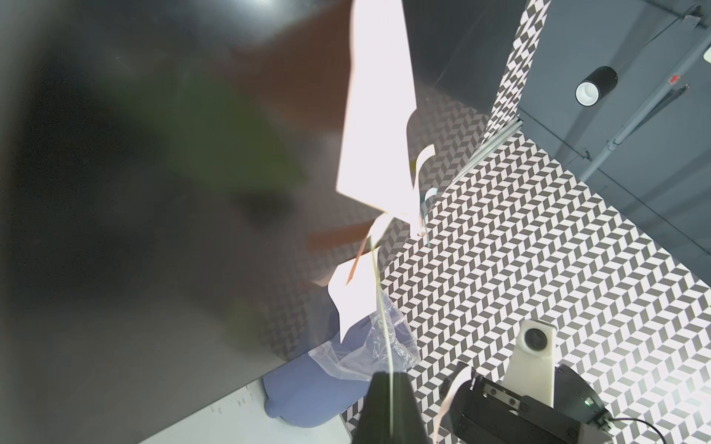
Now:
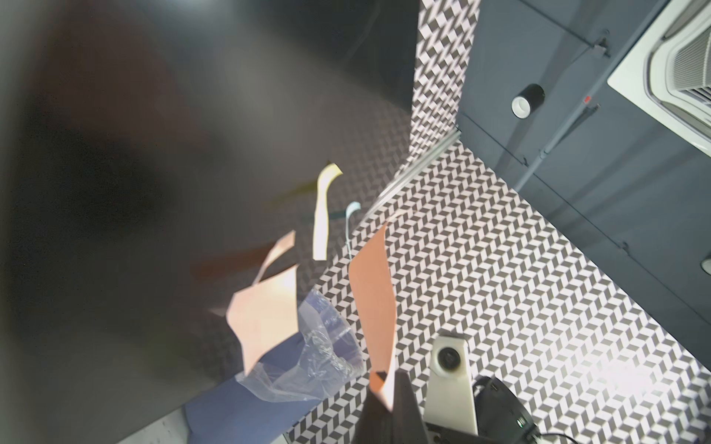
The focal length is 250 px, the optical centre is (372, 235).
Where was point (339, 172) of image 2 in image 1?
[432, 153]
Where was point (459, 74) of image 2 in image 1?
[526, 58]
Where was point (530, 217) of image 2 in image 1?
[603, 212]
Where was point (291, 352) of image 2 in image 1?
[356, 334]
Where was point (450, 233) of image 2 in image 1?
[508, 228]
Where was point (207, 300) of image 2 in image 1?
[322, 267]
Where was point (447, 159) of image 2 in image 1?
[505, 151]
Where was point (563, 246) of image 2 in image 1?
[645, 246]
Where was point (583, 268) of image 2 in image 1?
[671, 271]
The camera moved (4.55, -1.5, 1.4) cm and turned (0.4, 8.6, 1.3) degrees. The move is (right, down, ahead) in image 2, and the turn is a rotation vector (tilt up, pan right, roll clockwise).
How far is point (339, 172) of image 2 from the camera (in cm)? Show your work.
Match in image 1: (432, 153)
Lens distortion: small
With the camera's turn undone = (432, 153) rotated by (-0.4, -8.6, -1.3) degrees = (392, 156)
Disparity in x = 392 - 339 = 53 px
Pixels from centre = 392 - 372 = 20 px
Depth = (focal length * move right - pixels from centre * move ahead) / disparity = (250 * 4.55 - 20 * 1.4) / 53 = (1137.5 - 28) / 53 = 1109.5 / 53 = 20.9 cm
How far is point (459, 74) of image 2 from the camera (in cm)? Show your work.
Match in image 1: (526, 58)
Lens distortion: small, but non-square pixels can throw off triangulation
Depth by eye: about 61.2 cm
